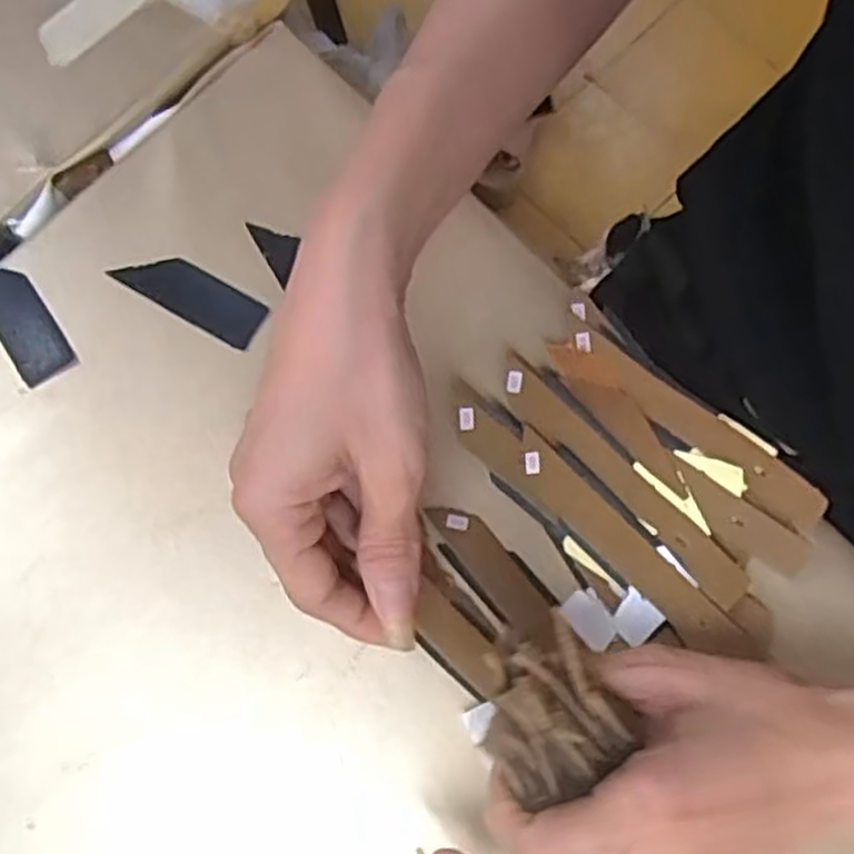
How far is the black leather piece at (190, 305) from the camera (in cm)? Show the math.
Edge pixels: (111, 270), (249, 347)
Physical span ≈ 6.7 cm
Span in pixels = √((249 − 111)² + (347 − 270)²) = 158 px
Focal length ≈ 850 px
Depth = focal length × physical span ÷ span in pixels = 850 × 6.7 ÷ 158 = 36.0 cm
